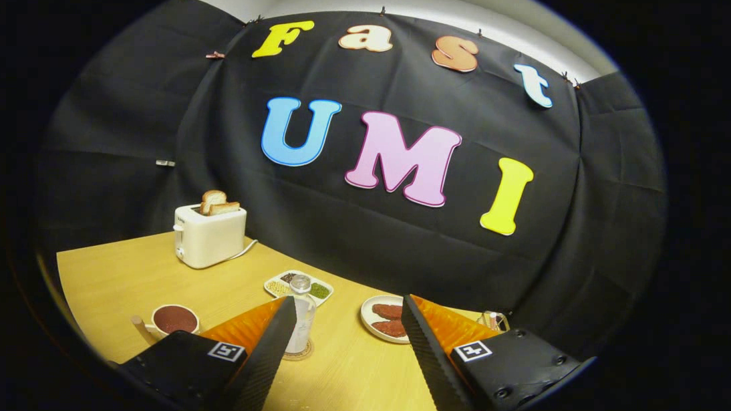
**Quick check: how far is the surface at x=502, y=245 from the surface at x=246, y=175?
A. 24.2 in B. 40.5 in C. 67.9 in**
B

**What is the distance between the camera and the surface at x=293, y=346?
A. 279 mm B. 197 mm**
A

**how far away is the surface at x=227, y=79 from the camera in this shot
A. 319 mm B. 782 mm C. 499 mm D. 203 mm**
B

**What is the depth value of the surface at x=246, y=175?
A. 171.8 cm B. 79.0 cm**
B

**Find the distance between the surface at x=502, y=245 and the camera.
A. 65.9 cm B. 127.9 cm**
A

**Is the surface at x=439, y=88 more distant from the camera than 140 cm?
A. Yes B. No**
B

